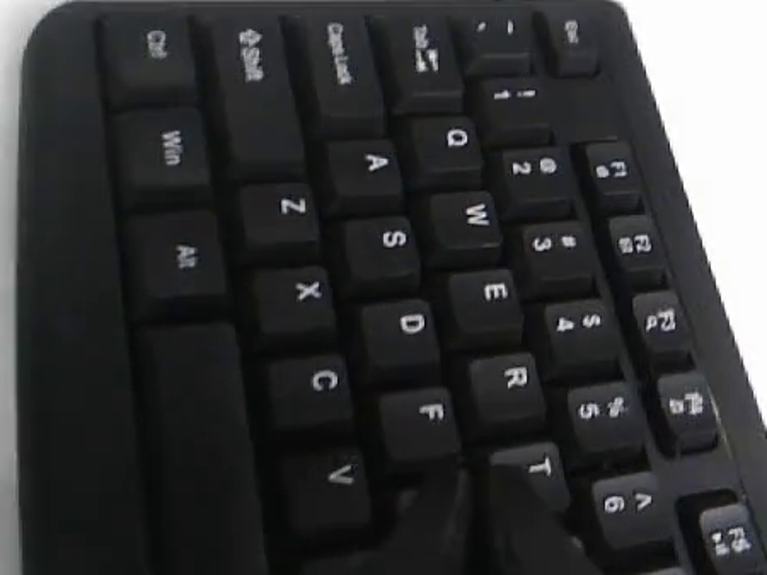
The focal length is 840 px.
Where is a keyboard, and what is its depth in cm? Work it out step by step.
Pixel: (348, 246)
Edge pixels: (19, 391), (745, 377)
Span in the image = √((745 − 19)² + (391 − 377)²) = 726 px
Physical span ≈ 14.6 cm
Depth = focal length × physical span / span in the image = 840 × 14.6 / 726 = 16.9 cm
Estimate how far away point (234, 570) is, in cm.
14.5
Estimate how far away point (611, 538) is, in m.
0.162
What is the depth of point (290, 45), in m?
0.188
